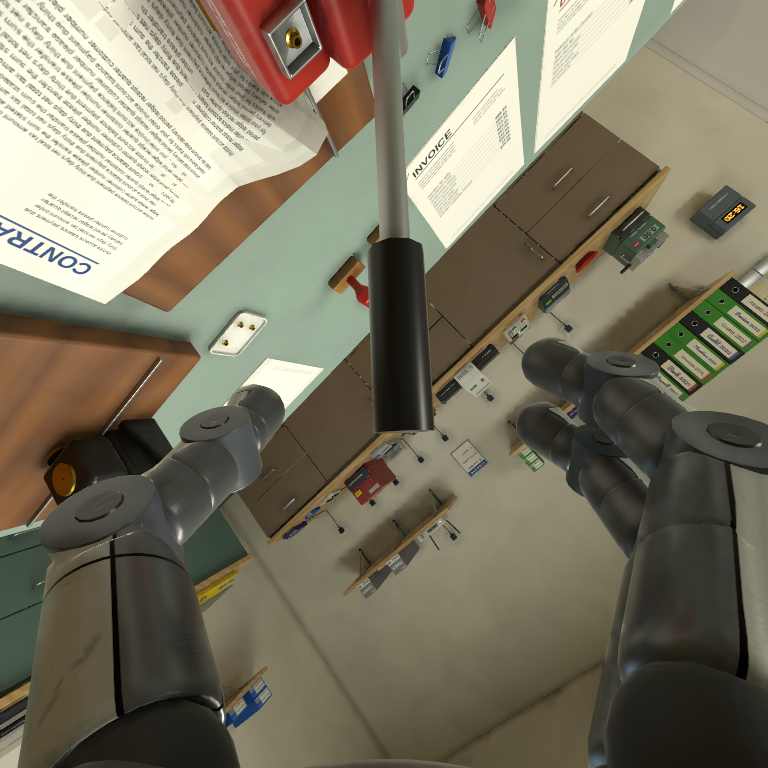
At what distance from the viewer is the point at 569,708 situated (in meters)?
2.218

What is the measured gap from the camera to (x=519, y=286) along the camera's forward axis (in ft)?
6.589

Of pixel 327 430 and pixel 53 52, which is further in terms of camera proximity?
pixel 327 430

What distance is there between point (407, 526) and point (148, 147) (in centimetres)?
283.1

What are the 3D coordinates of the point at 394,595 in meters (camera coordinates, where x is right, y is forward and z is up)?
(0.077, 2.813, -1.561)

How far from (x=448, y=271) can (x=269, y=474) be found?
170.5cm

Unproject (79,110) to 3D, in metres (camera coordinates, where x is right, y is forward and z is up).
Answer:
(-0.171, 0.215, 0.154)

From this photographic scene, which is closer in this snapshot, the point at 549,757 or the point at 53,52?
the point at 53,52

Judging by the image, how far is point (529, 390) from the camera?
252.9 cm

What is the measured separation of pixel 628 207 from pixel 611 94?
1.182 m

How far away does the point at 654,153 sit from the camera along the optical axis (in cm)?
231.9

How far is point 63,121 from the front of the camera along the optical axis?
215 mm

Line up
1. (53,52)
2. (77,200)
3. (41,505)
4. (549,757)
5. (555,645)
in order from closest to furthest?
(53,52) < (77,200) < (41,505) < (549,757) < (555,645)

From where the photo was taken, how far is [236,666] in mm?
2494

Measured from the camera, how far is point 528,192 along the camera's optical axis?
2.005 metres

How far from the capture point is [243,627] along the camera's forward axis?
106.93 inches

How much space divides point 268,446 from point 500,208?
200.3cm

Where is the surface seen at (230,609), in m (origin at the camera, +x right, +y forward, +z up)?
(-1.104, 2.742, -1.622)

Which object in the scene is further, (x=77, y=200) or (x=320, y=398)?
(x=320, y=398)

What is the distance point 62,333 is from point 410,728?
3.519m

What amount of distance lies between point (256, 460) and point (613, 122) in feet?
10.488

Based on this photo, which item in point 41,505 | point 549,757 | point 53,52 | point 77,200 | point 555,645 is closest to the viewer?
point 53,52

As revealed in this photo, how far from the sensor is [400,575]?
280.2 centimetres
